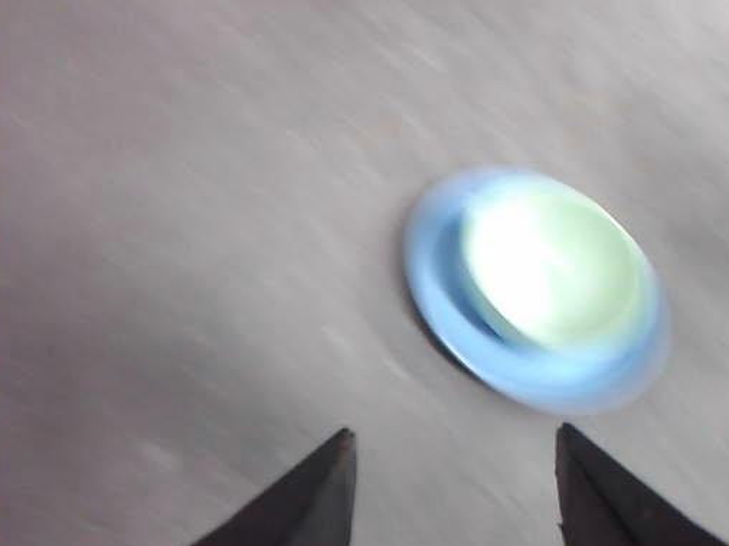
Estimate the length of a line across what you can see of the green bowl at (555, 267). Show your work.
Physical span ≈ 13.4 cm
Edge pixels: (464, 262), (641, 262)
Span in the image = 641 - 464 = 177 px
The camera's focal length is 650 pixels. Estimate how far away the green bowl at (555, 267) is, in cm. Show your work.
Depth = focal length · physical span / span in the image = 650 · 13.4 / 177 = 49.2 cm
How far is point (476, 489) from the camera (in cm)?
41.8
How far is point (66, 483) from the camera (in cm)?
34.8
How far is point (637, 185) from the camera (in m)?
0.612
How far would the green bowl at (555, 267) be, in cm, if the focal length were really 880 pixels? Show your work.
Depth = focal length · physical span / span in the image = 880 · 13.4 / 177 = 66.6 cm
